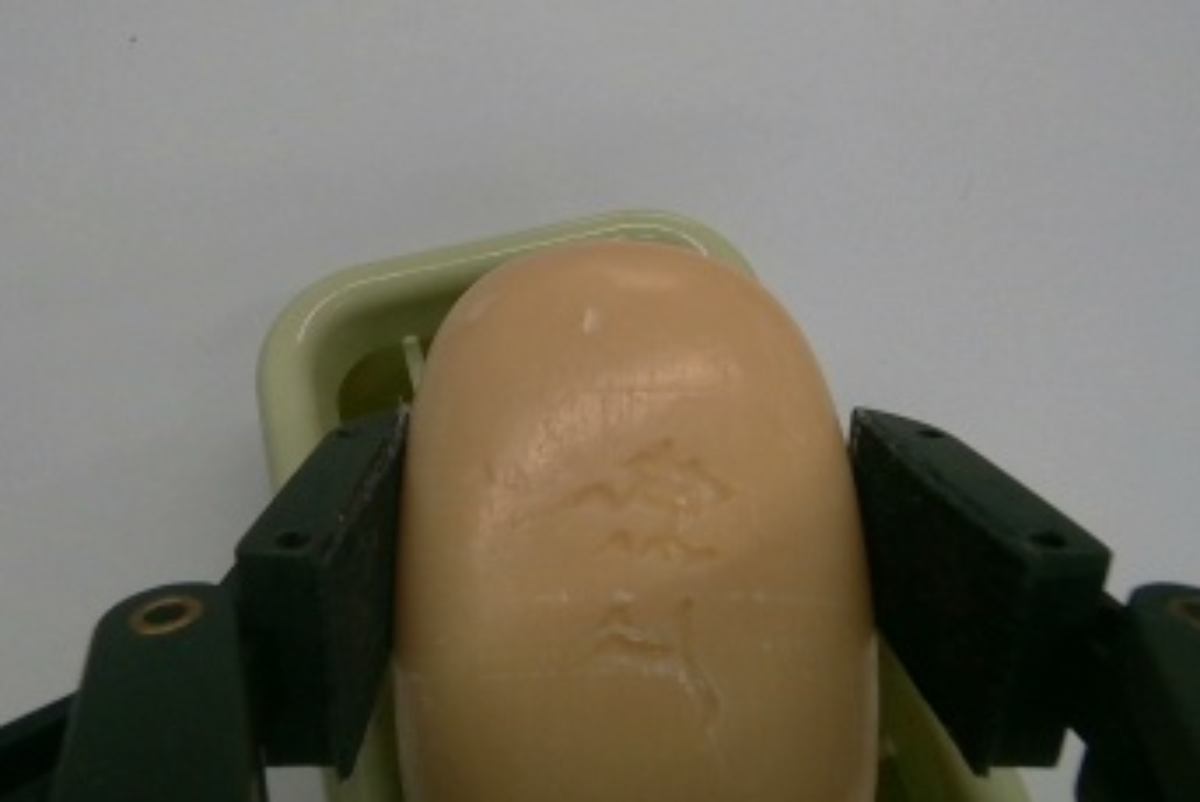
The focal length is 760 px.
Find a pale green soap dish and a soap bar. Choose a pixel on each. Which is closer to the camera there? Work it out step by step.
Pale green soap dish: at (351, 334), depth ≈ 12.9 cm
Soap bar: at (638, 674), depth ≈ 7.2 cm
Comparison: 7.2 < 12.9
Closer to the camera: soap bar
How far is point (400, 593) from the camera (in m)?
0.084
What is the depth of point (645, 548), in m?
0.076
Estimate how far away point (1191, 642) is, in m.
0.060
